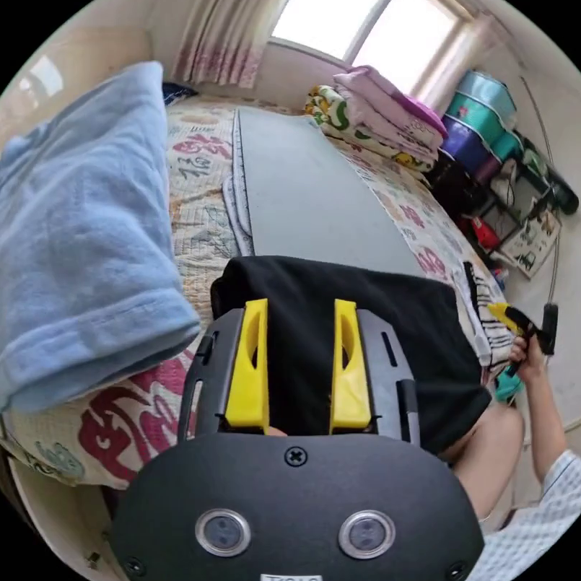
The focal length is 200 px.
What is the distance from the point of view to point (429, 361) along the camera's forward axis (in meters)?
0.325

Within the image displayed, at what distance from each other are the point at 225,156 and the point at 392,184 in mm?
807

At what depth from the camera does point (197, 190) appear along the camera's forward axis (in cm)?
40.1

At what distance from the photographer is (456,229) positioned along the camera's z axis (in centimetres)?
98.7

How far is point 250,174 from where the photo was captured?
1.488ft

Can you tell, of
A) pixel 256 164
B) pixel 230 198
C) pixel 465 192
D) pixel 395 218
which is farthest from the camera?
pixel 465 192

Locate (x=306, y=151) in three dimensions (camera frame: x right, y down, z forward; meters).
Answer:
(0.056, -0.533, 0.676)

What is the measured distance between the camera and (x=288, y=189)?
0.463 m

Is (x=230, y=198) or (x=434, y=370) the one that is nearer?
(x=434, y=370)

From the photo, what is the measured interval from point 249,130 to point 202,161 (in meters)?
0.361

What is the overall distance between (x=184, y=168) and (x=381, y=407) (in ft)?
1.946

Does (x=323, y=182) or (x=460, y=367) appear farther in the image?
(x=323, y=182)

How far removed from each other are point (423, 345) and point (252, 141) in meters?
0.788

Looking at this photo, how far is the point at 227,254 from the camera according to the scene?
33.9 centimetres

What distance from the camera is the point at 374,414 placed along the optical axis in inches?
2.28

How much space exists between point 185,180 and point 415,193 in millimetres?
1161

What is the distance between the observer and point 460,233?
986 mm

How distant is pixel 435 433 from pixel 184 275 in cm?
50.5

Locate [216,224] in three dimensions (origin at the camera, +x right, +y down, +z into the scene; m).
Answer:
(-0.139, -0.125, 0.358)

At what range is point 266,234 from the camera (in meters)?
0.353

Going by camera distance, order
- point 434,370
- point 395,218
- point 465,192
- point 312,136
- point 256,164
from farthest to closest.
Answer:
point 465,192 > point 312,136 > point 395,218 > point 256,164 > point 434,370

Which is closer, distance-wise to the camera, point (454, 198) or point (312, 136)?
point (312, 136)

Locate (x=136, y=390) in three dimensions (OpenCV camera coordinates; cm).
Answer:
(-17.6, 11.0, 17.2)
